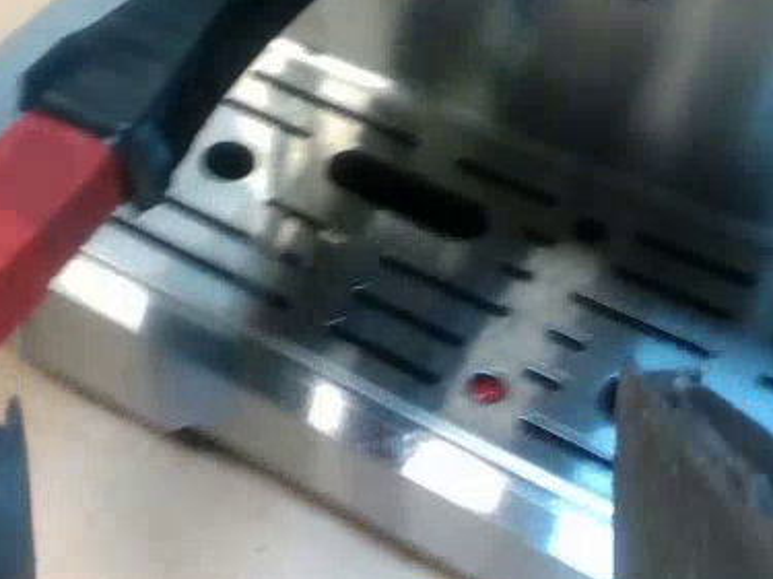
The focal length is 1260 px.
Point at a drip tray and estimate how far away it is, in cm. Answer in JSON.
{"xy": [392, 301], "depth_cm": 36.8}
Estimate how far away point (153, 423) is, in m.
0.394
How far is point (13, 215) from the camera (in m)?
0.208
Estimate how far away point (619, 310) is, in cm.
36.3
